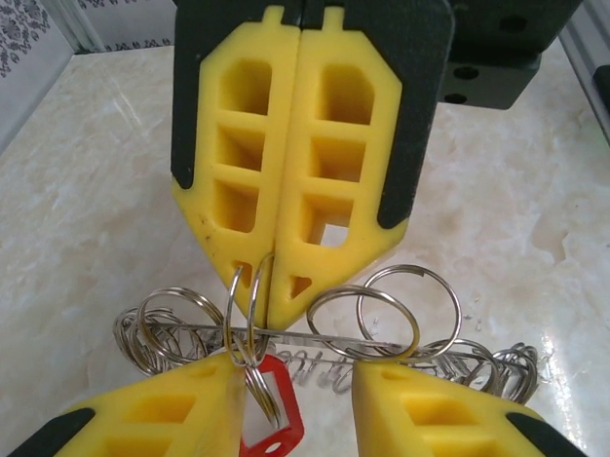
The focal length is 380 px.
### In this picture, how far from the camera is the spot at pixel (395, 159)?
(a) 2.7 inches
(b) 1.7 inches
a

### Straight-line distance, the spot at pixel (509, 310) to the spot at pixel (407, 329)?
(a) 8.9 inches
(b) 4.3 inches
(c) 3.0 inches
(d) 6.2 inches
c

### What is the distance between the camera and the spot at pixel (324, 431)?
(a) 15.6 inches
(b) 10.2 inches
b

